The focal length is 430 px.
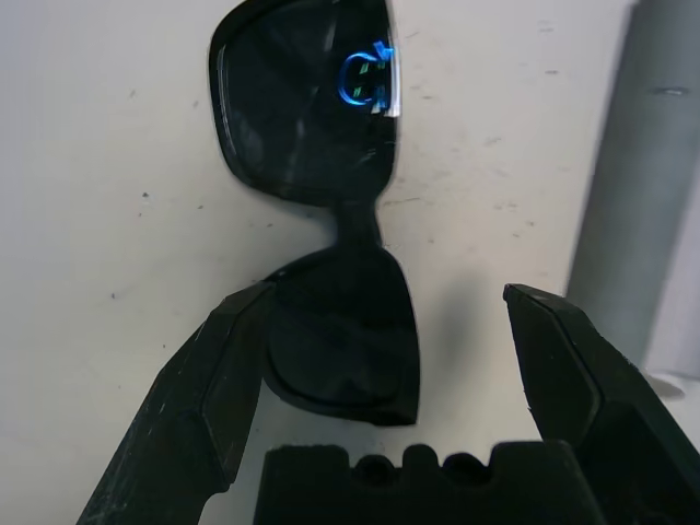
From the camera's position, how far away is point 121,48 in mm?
116

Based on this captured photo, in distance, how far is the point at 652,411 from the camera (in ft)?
0.23

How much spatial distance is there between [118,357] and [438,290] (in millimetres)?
115

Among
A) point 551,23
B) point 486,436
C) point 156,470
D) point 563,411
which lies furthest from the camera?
point 486,436

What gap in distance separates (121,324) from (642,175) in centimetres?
19.1

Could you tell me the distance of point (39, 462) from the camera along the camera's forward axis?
13.9 cm

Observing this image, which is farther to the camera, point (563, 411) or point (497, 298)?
point (497, 298)

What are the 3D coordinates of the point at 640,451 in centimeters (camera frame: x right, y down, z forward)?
(4.8, 3.1, 6.9)

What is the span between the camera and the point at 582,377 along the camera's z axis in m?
0.08

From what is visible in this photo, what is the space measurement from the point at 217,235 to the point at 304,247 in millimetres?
29

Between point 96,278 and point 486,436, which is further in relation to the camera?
point 486,436

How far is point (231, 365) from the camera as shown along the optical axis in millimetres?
89

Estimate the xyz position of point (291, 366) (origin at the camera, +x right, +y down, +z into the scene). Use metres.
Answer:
(-0.020, 0.038, 0.151)

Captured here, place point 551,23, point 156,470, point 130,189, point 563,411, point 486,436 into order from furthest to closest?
point 486,436, point 551,23, point 130,189, point 563,411, point 156,470

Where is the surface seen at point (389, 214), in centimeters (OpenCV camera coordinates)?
(1.5, -1.6, 15.2)

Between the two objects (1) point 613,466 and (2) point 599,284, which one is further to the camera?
(2) point 599,284

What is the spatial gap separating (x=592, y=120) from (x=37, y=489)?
0.787ft

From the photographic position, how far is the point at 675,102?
0.15m

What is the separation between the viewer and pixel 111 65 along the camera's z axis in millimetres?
116

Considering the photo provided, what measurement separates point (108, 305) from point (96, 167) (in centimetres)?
4.2

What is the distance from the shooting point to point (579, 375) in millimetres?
82

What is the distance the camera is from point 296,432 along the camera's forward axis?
0.17m

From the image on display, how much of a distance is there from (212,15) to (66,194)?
0.07m
